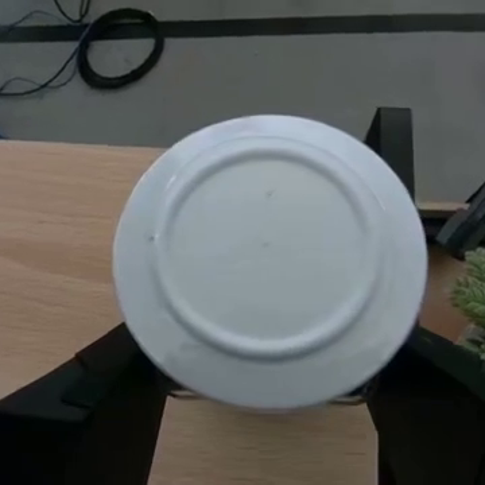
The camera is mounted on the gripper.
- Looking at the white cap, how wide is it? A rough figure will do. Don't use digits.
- Fifty millimetres
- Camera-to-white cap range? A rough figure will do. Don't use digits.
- Sixty-seven millimetres
